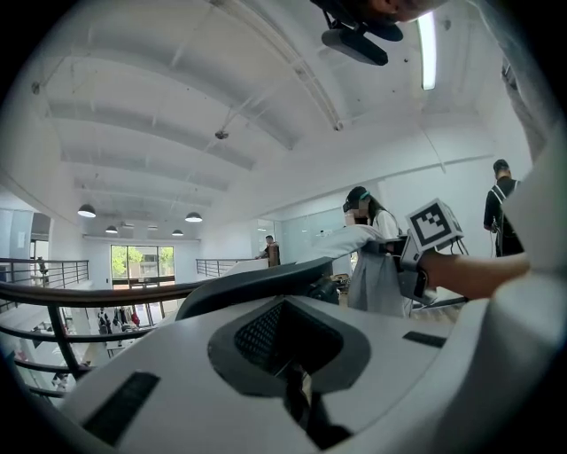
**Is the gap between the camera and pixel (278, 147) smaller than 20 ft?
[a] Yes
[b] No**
[a] Yes

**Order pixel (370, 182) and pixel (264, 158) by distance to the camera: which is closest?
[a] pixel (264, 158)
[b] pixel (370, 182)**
[b] pixel (370, 182)

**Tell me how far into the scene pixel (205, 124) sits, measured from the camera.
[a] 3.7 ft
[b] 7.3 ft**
[b] 7.3 ft

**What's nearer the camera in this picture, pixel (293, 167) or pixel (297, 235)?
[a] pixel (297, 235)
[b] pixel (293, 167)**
[b] pixel (293, 167)

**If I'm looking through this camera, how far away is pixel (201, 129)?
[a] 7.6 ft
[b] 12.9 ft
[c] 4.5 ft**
[a] 7.6 ft

